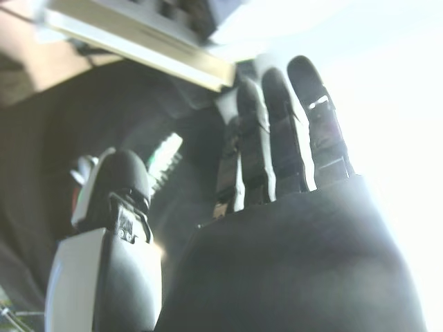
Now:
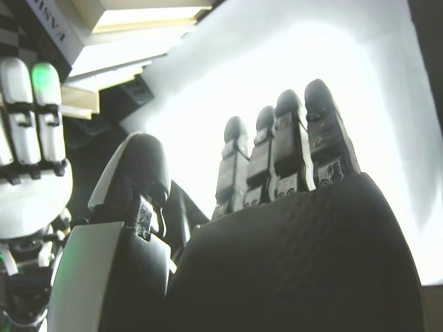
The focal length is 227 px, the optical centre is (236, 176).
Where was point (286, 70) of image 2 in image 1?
[429, 62]
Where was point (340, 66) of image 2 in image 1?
out of view
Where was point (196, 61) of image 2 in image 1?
[312, 43]
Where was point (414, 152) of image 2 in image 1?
out of view
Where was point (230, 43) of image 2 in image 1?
[361, 24]
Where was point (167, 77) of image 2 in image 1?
[275, 58]
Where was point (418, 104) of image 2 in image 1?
out of view
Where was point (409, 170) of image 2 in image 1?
out of view
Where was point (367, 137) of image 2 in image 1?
out of view
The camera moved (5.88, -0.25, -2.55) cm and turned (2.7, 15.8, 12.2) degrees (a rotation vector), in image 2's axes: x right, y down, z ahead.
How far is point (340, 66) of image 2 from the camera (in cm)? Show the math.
Same point in image 1: out of view, so can't triangulate
Depth ≈ 43.2 cm
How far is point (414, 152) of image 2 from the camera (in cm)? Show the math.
Same point in image 1: out of view, so can't triangulate
Depth ≈ 46.8 cm
